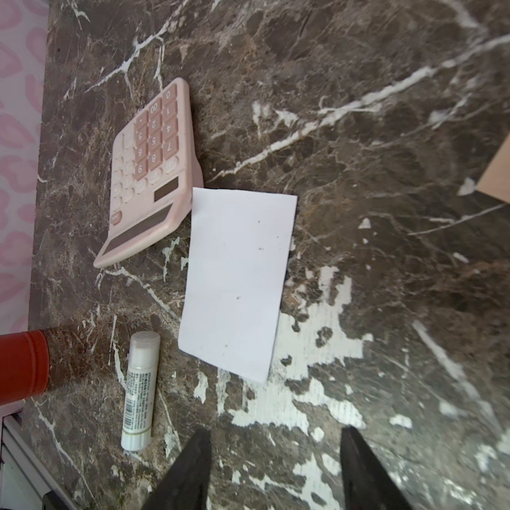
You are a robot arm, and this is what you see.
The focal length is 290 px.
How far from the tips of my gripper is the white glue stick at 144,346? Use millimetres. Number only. 201
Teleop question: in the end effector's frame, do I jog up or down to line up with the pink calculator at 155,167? up
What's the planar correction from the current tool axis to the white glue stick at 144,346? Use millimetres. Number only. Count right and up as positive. -114, -96
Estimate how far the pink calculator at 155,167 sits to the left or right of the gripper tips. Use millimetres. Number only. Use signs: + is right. -100
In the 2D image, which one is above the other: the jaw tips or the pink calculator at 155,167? the pink calculator at 155,167
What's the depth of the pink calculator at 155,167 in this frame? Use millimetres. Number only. 250
